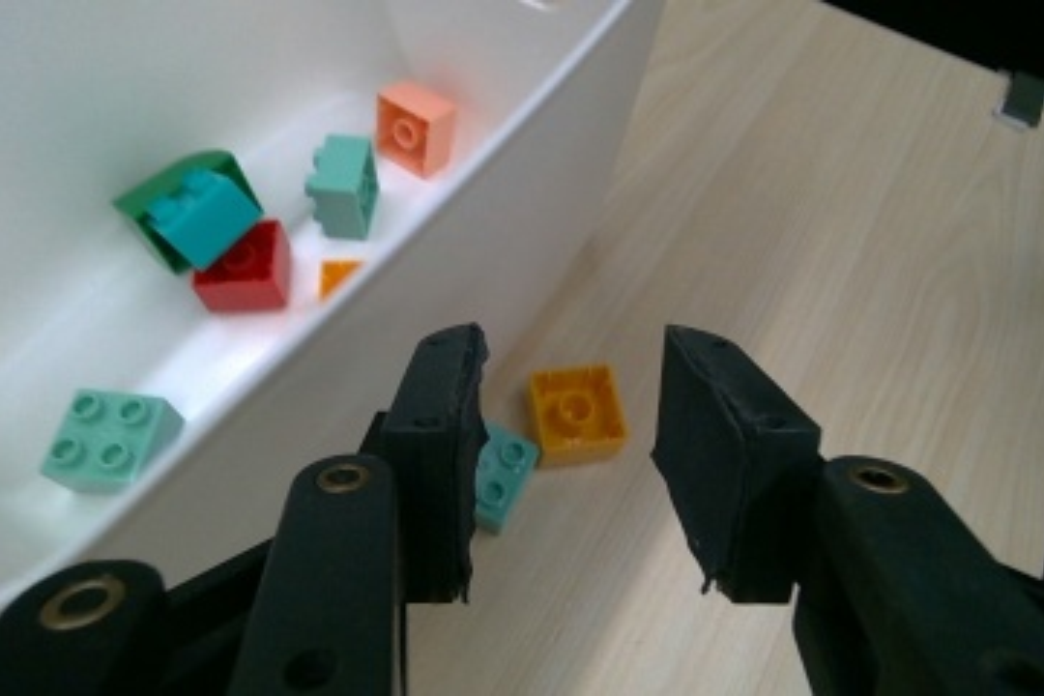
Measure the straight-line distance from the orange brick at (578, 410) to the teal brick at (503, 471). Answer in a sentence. The direct distance between the orange brick at (578, 410) and the teal brick at (503, 471) works out to 3.9 centimetres.
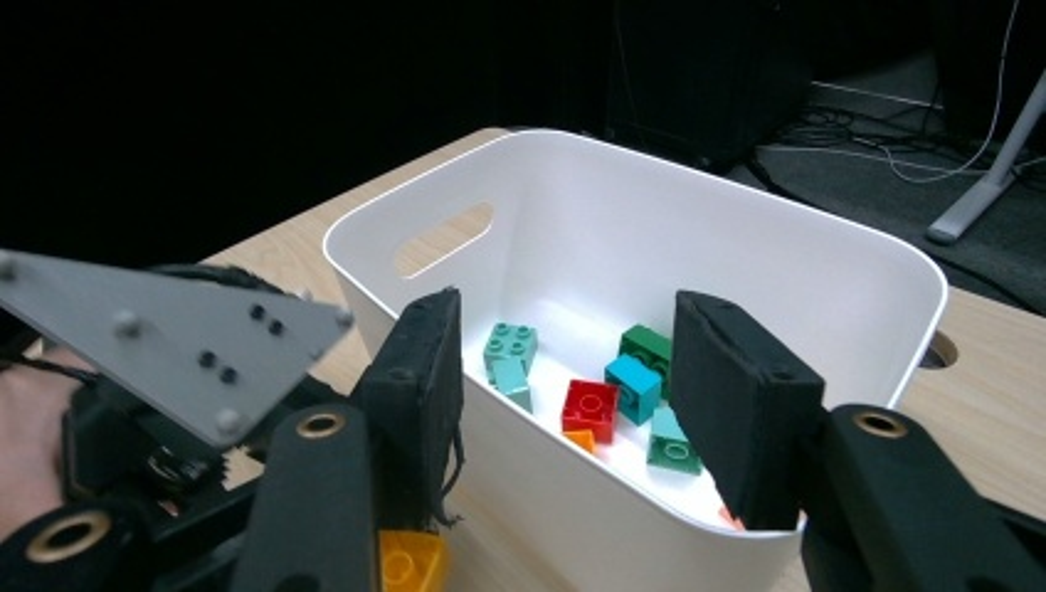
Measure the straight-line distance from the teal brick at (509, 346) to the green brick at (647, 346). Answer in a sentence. The direct distance between the teal brick at (509, 346) and the green brick at (647, 346) works out to 9.6 centimetres.
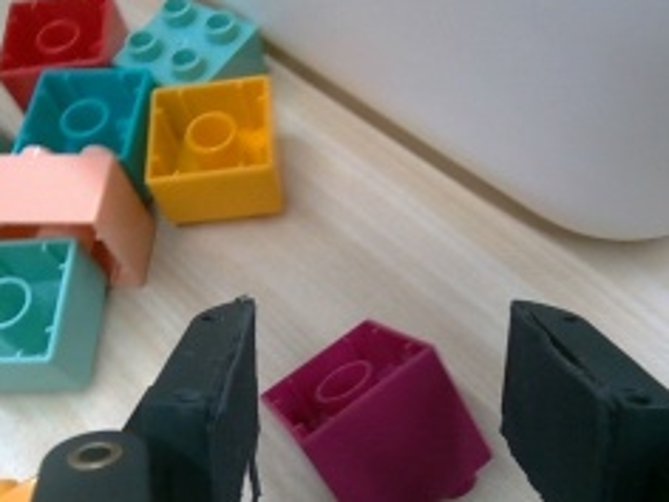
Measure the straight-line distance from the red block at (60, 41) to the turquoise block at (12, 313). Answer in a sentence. The direct distance between the red block at (60, 41) and the turquoise block at (12, 313) works out to 9.1 centimetres.
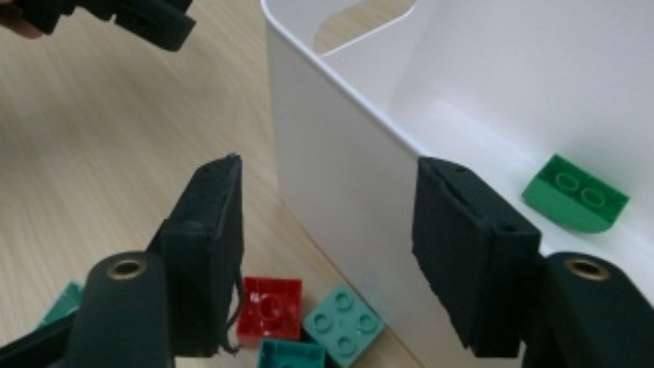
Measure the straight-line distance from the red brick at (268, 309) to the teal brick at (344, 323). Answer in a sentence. The direct distance between the red brick at (268, 309) and the teal brick at (344, 323) works out to 4.0 centimetres.
